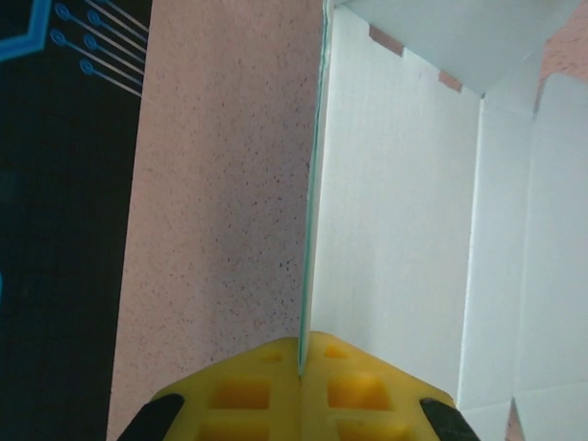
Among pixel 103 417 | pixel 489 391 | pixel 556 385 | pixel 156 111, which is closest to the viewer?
pixel 489 391

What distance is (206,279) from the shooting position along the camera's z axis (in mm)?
439

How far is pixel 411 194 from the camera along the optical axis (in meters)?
0.15

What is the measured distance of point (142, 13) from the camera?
0.57 meters

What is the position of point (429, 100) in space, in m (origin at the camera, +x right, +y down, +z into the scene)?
(0.058, -0.051, 0.157)

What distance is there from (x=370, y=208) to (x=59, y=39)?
505 mm

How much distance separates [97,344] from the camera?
0.48m

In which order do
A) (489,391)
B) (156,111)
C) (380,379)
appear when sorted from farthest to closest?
(156,111) → (489,391) → (380,379)

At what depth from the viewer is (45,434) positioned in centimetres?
41.8

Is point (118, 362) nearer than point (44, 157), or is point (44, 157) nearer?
point (44, 157)

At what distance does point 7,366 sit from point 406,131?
1.521 feet

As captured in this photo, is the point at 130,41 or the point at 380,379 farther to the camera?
the point at 130,41

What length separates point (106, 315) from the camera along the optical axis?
0.49m

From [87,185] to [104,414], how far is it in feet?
0.96

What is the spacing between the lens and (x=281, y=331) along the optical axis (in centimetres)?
38.0

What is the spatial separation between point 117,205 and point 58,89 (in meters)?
0.16

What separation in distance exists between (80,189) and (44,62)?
6.10 inches

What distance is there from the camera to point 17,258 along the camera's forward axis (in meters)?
0.41

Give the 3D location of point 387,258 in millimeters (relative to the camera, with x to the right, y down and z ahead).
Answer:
(36, 15, 143)

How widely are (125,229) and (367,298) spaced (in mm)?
467

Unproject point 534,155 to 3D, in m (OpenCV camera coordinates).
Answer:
(0.124, -0.034, 0.190)

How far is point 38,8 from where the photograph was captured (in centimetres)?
44.3

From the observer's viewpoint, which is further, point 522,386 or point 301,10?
point 301,10
